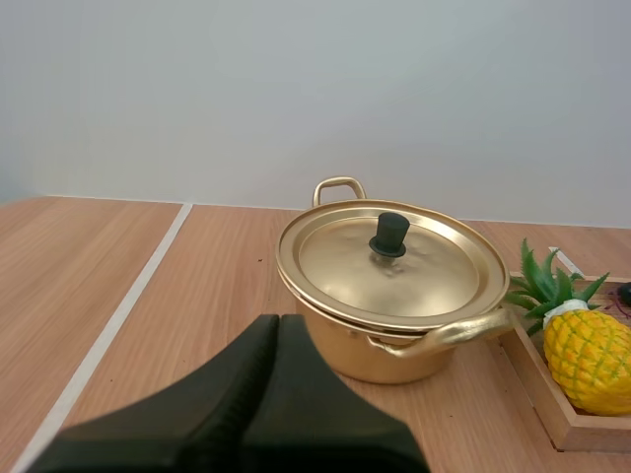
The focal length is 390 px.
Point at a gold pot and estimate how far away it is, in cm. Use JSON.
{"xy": [395, 339], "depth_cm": 22.0}
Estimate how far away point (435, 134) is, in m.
0.446
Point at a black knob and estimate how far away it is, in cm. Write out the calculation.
Pixel: (389, 235)
Edges: (383, 256), (399, 214)
Size in the image = √((399 - 383)² + (256 - 214)²) = 45 px
Physical size ≈ 3.3 cm
Distance = focal length × physical size / size in the image = 390 × 3.3 / 45 = 28.6 cm
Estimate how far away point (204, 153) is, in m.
0.456
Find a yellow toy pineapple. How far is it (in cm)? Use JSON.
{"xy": [586, 349], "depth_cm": 23.6}
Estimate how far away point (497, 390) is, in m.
0.276
